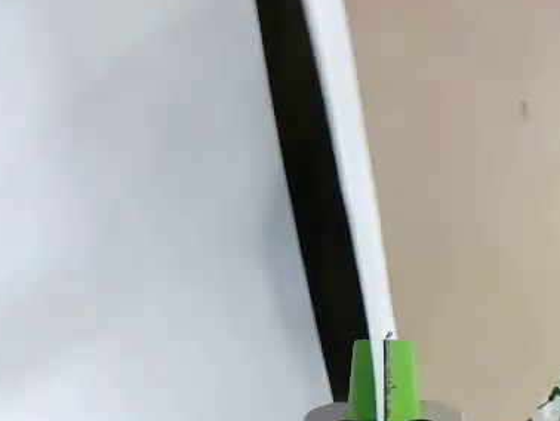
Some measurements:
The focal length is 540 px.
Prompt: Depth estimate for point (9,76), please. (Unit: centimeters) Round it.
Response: Around 17 cm.

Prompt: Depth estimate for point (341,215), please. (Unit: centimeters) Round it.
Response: Around 27 cm.

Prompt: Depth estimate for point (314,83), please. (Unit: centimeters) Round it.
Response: Around 25 cm.

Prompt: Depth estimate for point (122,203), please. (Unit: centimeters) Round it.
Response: Around 21 cm.

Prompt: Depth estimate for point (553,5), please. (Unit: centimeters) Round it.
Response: Around 43 cm.

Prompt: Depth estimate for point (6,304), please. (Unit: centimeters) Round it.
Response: Around 18 cm.

